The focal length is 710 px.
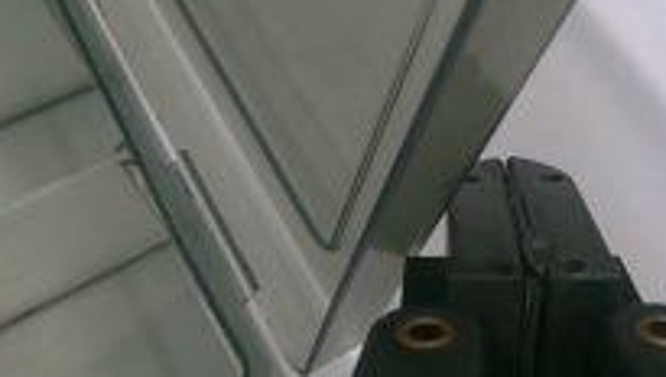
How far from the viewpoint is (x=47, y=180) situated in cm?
18.0

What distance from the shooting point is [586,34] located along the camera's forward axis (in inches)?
7.59

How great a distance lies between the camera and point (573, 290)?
7.5cm

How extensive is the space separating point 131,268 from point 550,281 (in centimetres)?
11.7

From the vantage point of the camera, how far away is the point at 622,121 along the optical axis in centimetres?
18.1

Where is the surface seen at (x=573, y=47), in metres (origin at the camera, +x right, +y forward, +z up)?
(0.068, 0.191, 0.040)

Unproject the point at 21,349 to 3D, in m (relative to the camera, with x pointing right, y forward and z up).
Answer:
(-0.065, 0.163, -0.034)

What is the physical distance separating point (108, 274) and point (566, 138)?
0.383 feet

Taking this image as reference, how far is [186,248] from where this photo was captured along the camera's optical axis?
5.01 inches

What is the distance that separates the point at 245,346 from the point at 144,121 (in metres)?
0.05

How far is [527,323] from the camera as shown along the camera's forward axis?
0.252ft

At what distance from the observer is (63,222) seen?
14.4 centimetres

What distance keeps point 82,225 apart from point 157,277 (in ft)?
0.09

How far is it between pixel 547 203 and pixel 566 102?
10.3 cm

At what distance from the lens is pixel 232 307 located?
4.84 inches

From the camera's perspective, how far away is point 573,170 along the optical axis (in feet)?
0.58

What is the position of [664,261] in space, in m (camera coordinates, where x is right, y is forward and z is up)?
(0.082, 0.164, -0.018)

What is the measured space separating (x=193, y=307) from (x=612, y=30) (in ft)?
0.44
